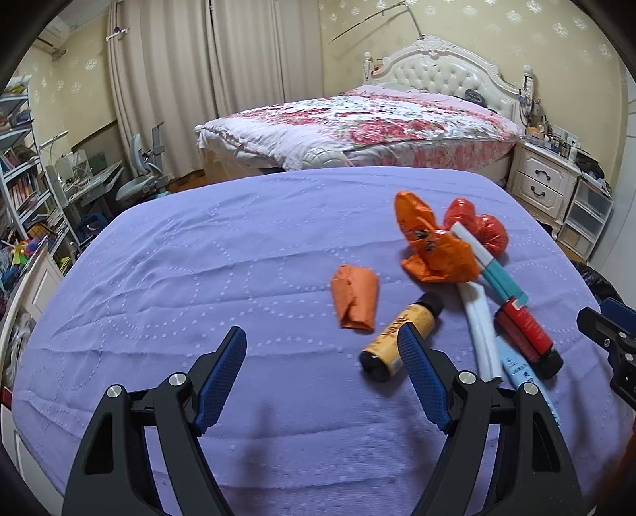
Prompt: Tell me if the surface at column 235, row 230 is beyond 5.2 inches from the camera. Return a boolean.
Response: true

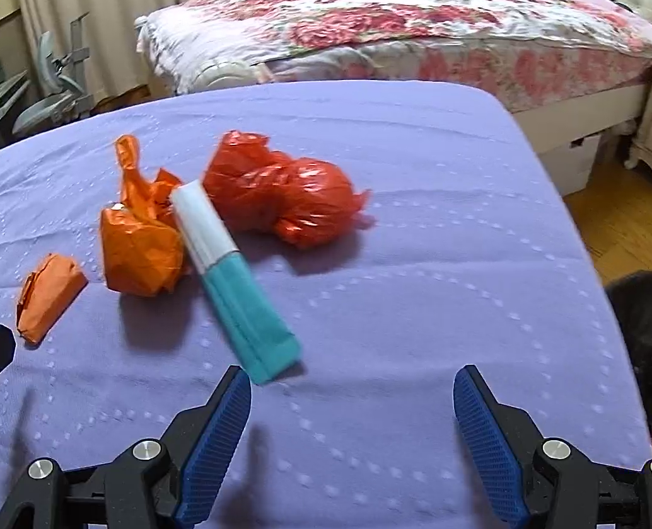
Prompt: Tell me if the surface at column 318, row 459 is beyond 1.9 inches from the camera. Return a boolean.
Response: true

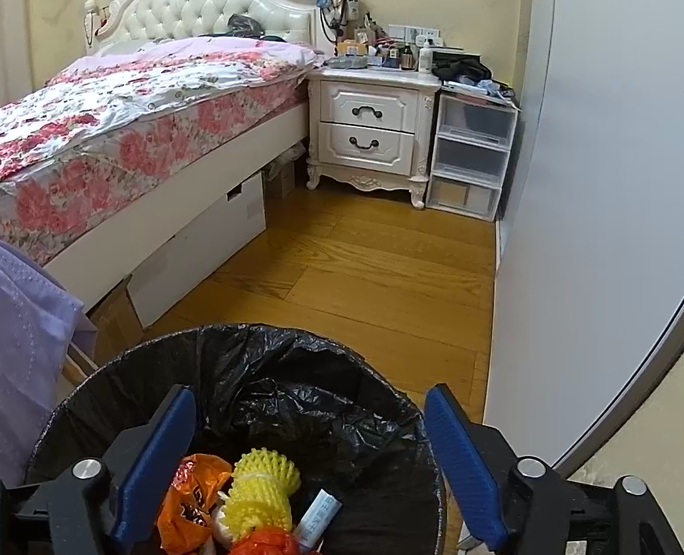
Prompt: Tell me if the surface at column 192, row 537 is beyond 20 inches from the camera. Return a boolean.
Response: false

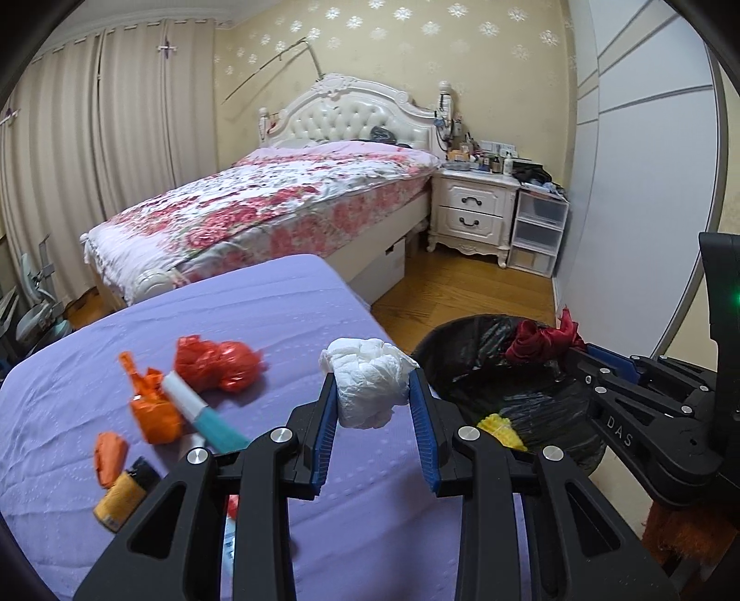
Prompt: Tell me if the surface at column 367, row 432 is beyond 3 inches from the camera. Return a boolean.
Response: true

